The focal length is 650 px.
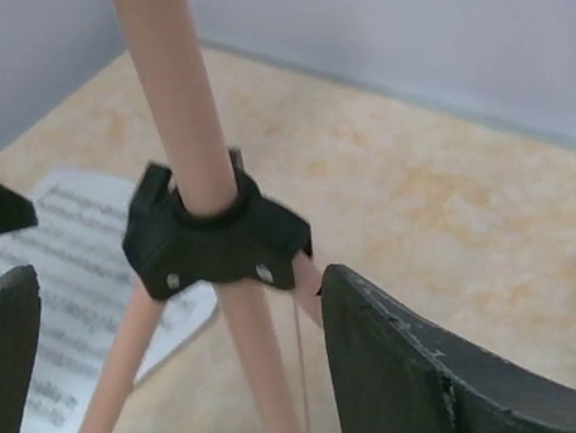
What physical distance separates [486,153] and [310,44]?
23.9 cm

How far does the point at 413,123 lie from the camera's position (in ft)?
2.076

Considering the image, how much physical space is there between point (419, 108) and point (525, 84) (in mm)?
95

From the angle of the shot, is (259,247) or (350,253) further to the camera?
(350,253)

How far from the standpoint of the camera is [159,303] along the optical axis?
0.223m

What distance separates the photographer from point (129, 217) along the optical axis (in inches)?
8.85

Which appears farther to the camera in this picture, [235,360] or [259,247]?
[235,360]

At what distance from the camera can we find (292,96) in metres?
0.686

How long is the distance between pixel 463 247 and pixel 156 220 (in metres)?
0.363

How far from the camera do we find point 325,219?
56.5cm

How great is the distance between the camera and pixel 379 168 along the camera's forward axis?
60.0 centimetres

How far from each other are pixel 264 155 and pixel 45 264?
23.0 centimetres

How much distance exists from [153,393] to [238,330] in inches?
9.29

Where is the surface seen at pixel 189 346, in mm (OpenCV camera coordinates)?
(-77, 100, 495)

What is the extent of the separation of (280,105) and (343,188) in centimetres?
14.0

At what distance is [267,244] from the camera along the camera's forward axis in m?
0.209

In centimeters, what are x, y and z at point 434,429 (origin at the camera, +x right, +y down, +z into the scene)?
(1.9, 2.7, 8.8)

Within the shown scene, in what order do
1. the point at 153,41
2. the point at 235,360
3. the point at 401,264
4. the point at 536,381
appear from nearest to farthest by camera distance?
the point at 536,381
the point at 153,41
the point at 235,360
the point at 401,264

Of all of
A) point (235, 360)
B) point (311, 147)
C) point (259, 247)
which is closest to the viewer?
point (259, 247)

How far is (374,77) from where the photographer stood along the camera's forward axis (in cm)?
70.5

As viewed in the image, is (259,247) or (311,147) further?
(311,147)

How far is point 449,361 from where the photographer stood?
0.096m

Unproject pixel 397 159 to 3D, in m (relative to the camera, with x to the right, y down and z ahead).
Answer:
(0.096, -0.052, 0.603)
